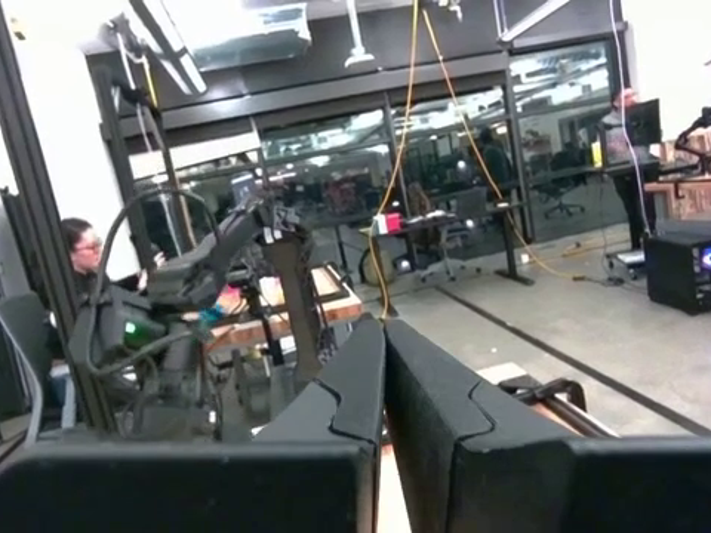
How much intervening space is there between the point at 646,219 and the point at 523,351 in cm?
156.7

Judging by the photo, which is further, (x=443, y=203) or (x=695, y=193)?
(x=443, y=203)

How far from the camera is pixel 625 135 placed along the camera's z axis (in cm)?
378.3

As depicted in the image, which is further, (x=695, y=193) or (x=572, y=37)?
(x=572, y=37)

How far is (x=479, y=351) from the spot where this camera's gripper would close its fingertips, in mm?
3205

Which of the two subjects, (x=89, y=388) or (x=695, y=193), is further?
(x=695, y=193)

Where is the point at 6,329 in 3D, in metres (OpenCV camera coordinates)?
(-1.430, 0.258, 1.923)

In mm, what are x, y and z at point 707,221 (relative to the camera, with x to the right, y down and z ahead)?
(2393, -308, 3300)

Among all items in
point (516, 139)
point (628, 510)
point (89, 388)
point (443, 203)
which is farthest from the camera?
point (516, 139)

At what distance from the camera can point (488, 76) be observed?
15.817 ft

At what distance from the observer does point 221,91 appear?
4583 mm

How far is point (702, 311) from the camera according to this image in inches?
120.50

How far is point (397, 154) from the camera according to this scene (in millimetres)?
4778

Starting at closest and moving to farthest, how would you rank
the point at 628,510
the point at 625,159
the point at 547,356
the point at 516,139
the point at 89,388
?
the point at 628,510 → the point at 89,388 → the point at 547,356 → the point at 625,159 → the point at 516,139

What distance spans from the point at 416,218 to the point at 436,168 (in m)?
0.847

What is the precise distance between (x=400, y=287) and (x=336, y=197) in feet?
3.621

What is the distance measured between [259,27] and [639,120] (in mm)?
2976

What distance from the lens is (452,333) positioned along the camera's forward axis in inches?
139.88

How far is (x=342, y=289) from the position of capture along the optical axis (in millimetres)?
2012

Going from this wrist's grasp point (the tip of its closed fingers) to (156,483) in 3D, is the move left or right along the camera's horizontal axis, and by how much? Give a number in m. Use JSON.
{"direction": "left", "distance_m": 0.022}

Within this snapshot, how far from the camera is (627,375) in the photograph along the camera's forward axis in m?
2.533

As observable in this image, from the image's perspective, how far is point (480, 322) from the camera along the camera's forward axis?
12.063 feet

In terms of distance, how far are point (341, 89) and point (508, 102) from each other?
5.557 ft

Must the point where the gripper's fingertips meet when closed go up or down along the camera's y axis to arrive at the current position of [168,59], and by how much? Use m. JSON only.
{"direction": "up", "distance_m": 1.392}

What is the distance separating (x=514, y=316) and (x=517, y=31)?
8.630 ft

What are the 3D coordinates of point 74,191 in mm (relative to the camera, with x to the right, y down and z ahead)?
(-1860, -496, 3124)

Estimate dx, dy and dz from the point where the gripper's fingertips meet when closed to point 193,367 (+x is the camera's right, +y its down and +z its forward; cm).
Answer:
(-17.6, 8.7, 38.4)
